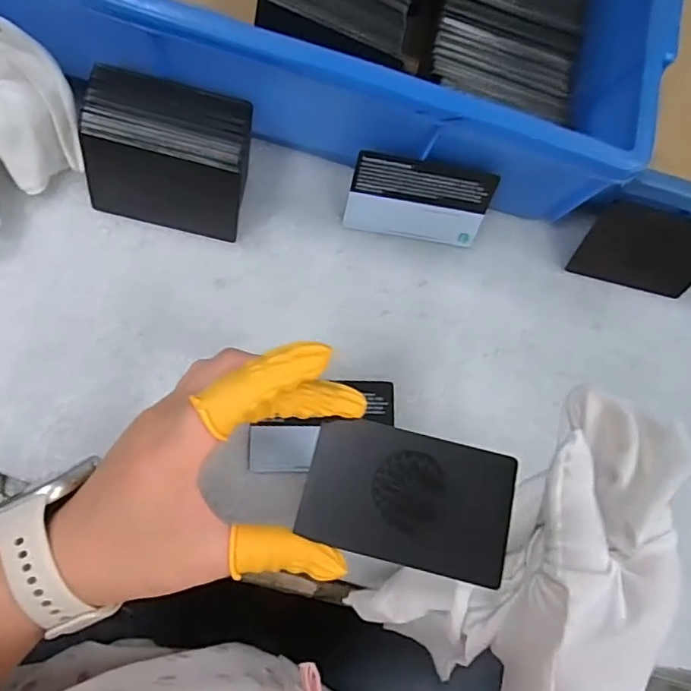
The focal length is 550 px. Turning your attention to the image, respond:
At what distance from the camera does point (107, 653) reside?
29.9 centimetres

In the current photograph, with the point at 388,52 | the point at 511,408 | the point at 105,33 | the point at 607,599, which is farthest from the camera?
the point at 511,408

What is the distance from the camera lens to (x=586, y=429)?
23.1cm

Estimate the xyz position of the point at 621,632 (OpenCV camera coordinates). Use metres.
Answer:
(0.100, 0.104, 0.200)

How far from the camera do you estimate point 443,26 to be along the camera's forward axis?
31.7 cm

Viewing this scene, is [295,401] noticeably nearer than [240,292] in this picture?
Yes

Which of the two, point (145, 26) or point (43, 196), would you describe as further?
point (43, 196)

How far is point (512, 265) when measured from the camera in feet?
1.197

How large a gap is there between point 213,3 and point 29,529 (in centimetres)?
32.2

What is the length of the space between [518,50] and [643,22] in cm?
6.5

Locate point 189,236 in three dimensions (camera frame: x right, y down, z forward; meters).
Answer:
(-0.094, -0.066, 0.332)

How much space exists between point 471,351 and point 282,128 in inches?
7.10

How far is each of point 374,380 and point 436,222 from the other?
0.108 meters

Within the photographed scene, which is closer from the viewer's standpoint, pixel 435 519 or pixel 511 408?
pixel 435 519

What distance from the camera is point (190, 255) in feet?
1.086

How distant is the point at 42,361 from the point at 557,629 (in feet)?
0.937

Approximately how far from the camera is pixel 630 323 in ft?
1.216

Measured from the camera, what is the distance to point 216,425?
203 mm

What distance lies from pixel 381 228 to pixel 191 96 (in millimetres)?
132

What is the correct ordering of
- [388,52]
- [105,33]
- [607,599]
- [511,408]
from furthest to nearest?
[511,408] → [388,52] → [105,33] → [607,599]

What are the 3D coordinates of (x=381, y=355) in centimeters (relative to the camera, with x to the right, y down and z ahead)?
(2.2, 0.6, 34.0)

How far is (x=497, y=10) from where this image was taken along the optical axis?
323 mm

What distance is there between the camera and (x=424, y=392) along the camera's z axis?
341mm
